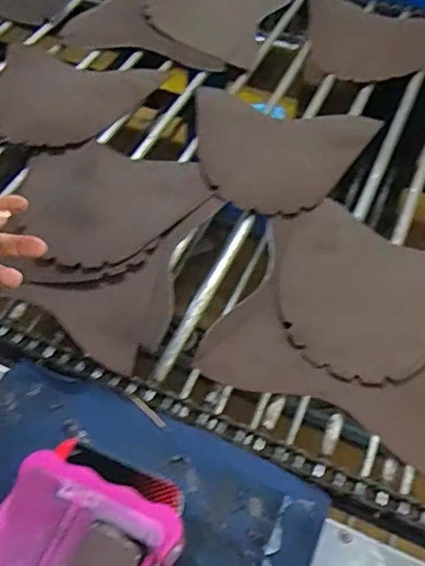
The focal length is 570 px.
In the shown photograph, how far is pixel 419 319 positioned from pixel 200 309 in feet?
0.747

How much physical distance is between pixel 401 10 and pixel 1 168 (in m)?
0.704

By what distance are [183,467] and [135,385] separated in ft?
0.345

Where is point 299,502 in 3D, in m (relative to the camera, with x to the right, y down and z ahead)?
(0.072, 0.184, 0.469)

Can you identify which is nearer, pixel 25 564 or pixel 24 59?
pixel 25 564

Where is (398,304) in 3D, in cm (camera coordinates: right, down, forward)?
(19.7, 2.4, 61.7)

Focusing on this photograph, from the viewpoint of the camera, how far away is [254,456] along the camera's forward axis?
0.510m

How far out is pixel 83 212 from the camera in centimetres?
66.6

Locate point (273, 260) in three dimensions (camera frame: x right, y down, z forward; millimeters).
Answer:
(66, -24, 637)

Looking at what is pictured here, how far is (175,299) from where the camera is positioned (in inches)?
24.40

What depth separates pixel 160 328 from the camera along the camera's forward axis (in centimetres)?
59.2

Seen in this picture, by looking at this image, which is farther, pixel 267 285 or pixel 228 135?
pixel 228 135

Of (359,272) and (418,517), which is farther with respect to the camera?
(359,272)

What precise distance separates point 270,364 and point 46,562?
1.023 feet

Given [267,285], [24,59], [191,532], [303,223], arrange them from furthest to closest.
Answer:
[24,59] → [303,223] → [267,285] → [191,532]

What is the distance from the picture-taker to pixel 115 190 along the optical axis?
699 mm

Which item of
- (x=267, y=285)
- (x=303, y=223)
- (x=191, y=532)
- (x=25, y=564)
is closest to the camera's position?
(x=25, y=564)

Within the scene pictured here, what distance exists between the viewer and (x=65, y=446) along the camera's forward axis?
1.279 ft

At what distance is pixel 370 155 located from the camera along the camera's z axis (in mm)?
767

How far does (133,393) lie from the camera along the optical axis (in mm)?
547

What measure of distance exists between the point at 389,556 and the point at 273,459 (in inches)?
4.74

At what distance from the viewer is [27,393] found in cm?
50.3

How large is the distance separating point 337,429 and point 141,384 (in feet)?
0.629
